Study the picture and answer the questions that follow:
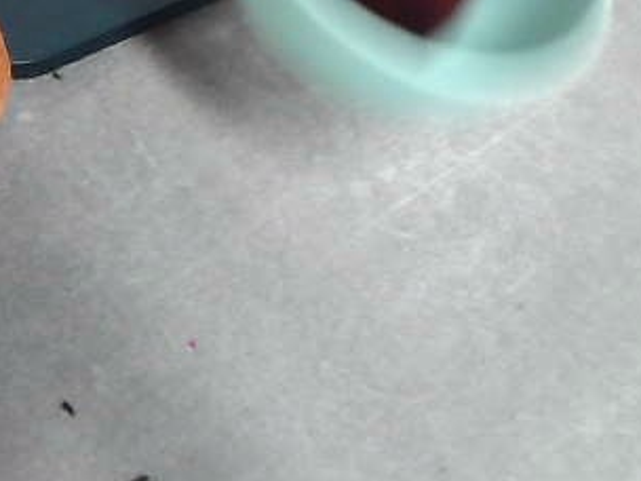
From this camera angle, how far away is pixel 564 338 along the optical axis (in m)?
0.360

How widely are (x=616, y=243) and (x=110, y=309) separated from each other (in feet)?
0.664

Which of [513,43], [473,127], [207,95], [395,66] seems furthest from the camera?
[473,127]

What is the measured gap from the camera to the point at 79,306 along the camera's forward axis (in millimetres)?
319

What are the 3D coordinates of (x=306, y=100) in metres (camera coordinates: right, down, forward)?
(-0.005, -0.055, 0.378)

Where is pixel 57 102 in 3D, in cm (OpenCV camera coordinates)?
(-9.1, -4.8, 35.0)

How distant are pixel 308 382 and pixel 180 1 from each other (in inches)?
6.21

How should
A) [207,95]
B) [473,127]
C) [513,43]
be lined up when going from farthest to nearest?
[473,127], [207,95], [513,43]

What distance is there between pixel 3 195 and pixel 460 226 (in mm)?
164

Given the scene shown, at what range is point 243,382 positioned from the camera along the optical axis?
321 millimetres

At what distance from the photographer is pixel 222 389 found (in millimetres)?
319

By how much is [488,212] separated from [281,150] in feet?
0.279

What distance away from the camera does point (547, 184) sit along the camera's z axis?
390mm

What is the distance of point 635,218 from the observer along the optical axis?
1.295 feet

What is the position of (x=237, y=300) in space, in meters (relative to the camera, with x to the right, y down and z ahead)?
(-0.028, 0.021, 0.334)

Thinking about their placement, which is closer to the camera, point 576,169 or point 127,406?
point 127,406

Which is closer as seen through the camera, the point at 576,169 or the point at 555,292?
the point at 555,292

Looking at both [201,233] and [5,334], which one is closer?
[5,334]

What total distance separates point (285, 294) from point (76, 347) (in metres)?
0.071

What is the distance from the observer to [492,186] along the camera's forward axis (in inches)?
15.07

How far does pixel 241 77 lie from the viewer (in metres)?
0.375

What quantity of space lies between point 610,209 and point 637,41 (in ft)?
0.321

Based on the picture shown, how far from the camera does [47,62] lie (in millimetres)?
351
